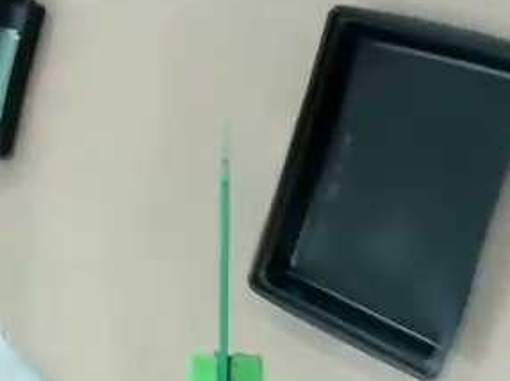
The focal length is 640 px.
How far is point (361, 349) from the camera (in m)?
0.354
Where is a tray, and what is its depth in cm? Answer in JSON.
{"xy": [418, 105], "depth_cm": 36.8}
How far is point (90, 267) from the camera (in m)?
0.565
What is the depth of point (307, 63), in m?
0.421
